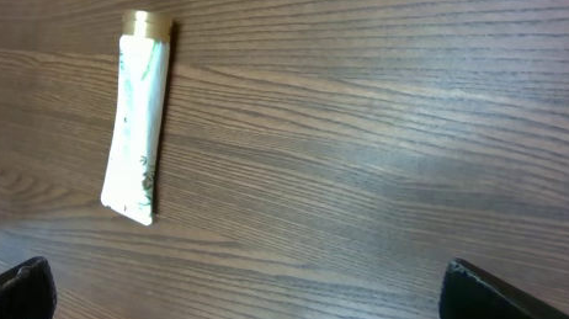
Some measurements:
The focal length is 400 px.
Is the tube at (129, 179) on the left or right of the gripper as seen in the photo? left
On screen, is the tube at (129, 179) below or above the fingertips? above
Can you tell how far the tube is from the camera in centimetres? about 41 cm
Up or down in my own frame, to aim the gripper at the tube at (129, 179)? down
